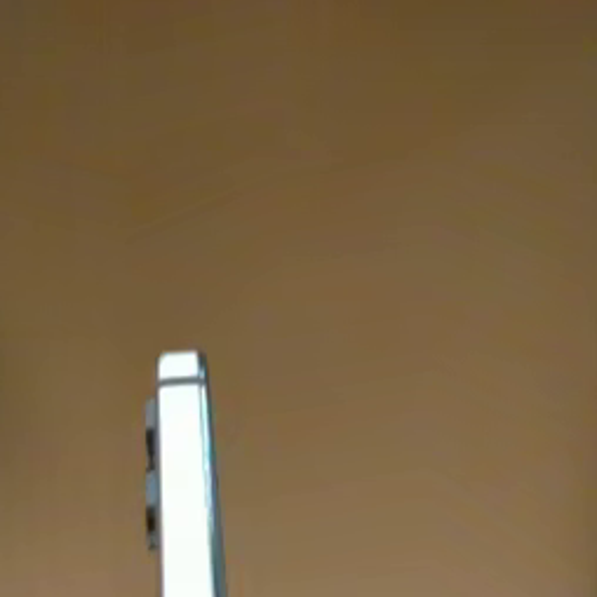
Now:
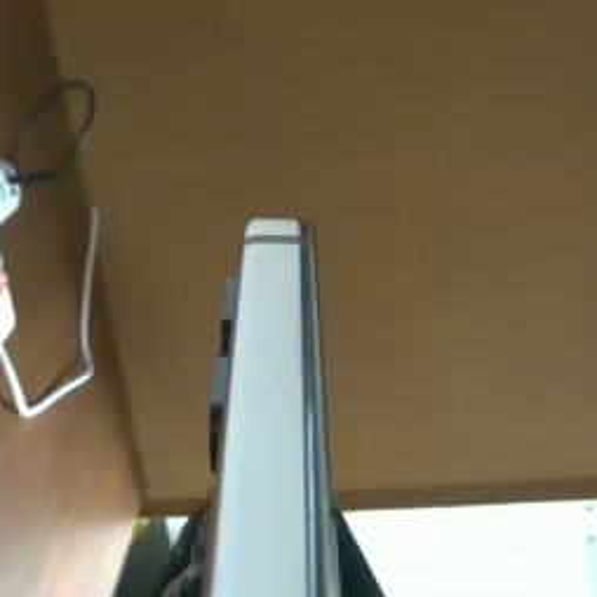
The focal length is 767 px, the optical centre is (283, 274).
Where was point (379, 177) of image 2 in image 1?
[306, 305]
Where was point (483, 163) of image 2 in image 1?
[426, 310]
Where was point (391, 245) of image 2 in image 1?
[306, 386]
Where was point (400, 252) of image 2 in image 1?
[316, 396]
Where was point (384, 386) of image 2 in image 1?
[269, 552]
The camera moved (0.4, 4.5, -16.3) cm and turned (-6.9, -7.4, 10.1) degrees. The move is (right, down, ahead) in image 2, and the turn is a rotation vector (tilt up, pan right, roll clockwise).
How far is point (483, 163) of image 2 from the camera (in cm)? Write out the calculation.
Match in image 1: (426, 310)
Lens distortion: small
Corrected for the turn = (426, 310) rotated by (6.9, 7.4, -10.1) degrees = (528, 182)
Disparity in x = 528 - 483 = 45 px
Pixels from centre = 528 - 283 = 245 px
Depth = (focal length · move right - pixels from centre · move ahead) / disparity = (767 · 0.4 - 245 · (-16.3)) / 45 = (306.8 - (-3993.5)) / 45 = 4300.3 / 45 = 95.6 cm
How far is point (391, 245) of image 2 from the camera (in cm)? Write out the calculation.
Match in image 1: (306, 386)
Lens distortion: small
Corrected for the turn = (306, 386) rotated by (6.9, 7.4, -10.1) degrees = (416, 280)
Disparity in y = 280 - 245 = 35 px
Pixels from centre = 280 - 274 = 6 px
Depth = (focal length · move down - pixels from centre · move ahead) / disparity = (767 · 4.5 - 6 · (-16.3)) / 35 = (3451.5 - (-97.8)) / 35 = 3549.3 / 35 = 101.4 cm
